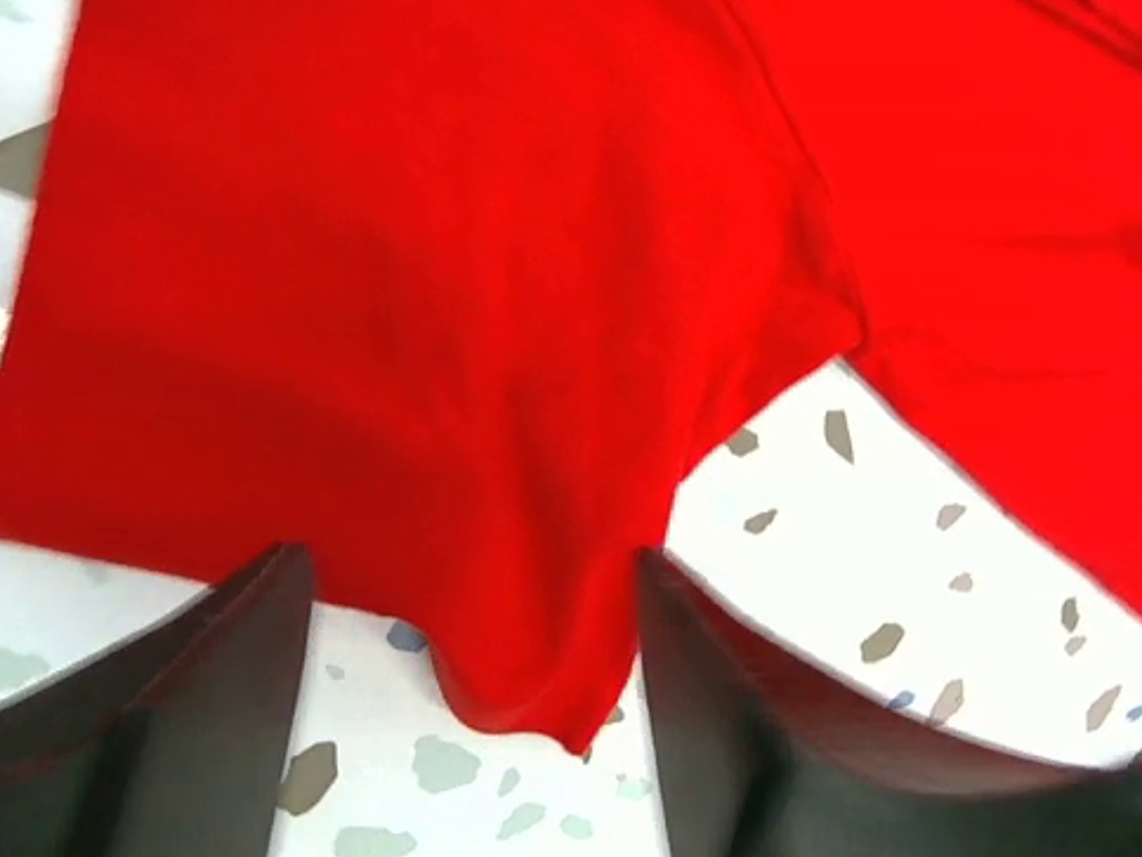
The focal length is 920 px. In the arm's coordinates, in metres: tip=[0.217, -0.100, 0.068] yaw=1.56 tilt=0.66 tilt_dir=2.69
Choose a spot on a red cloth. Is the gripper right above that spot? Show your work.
Red cloth: at (440, 223)
Going straight down, the gripper lands at: (396, 460)
Offset right in the image: about 0.010 m
Offset up in the image: about 0.051 m
Image right, in the arm's axes = (cos(yaw), sin(yaw)) = (cos(1.56), sin(1.56)) = (0.011, 1.000)
Image up, in the arm's axes = (-sin(yaw), cos(yaw)) = (-1.000, 0.011)
Move = offset right * image right + offset up * image up = 0.010 * (0.011, 1.000) + 0.051 * (-1.000, 0.011) = (-0.051, 0.011) m
New position = tip + move = (0.217, -0.100) + (-0.051, 0.011) = (0.166, -0.089) m
Distance to move = sqrt((-0.051)^2 + 0.011^2) = 0.052 m
Lined up (within 0.02 m)? 0.052 >= 0.02, so no
